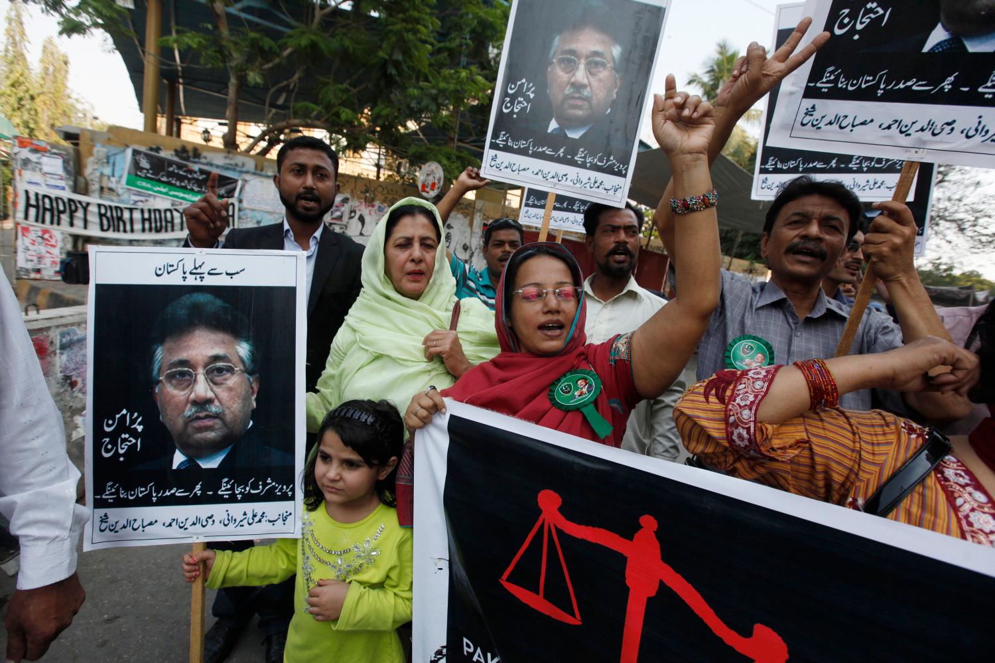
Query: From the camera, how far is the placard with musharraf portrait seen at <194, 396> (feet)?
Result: 4.2
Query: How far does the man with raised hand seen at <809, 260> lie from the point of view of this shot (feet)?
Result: 4.3
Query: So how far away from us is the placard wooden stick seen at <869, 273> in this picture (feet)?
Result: 3.9
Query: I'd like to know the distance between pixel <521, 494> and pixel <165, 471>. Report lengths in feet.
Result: 2.4
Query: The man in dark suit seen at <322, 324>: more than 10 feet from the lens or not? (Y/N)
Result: N.
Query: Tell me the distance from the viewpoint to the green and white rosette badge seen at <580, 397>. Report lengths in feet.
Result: 3.8
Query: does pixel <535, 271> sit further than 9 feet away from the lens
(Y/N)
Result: N.
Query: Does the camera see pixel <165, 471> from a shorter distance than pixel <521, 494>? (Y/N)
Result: N.
